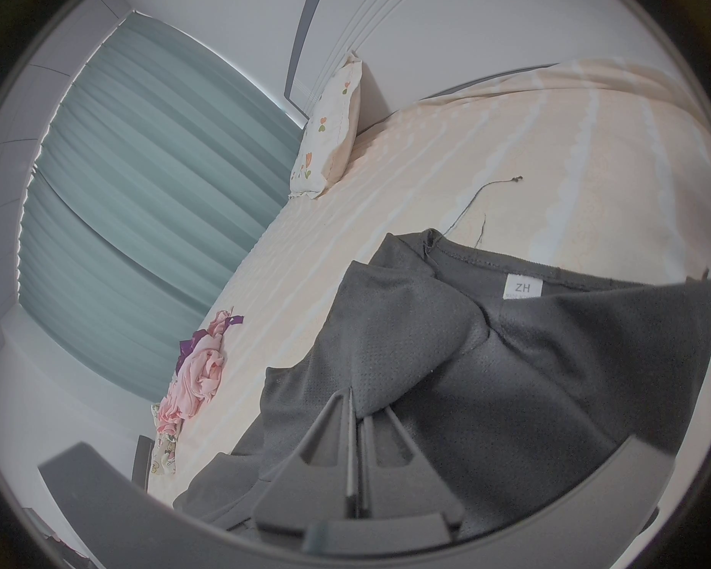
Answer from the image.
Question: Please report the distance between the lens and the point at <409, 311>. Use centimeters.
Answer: approx. 9.8 cm

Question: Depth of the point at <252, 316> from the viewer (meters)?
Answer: approx. 0.356 m

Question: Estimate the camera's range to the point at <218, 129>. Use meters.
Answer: approx. 0.939 m

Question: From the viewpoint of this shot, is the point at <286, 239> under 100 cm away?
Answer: yes

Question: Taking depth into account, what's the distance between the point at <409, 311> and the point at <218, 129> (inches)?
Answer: approx. 64.8 in

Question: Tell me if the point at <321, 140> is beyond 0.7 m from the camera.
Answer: no

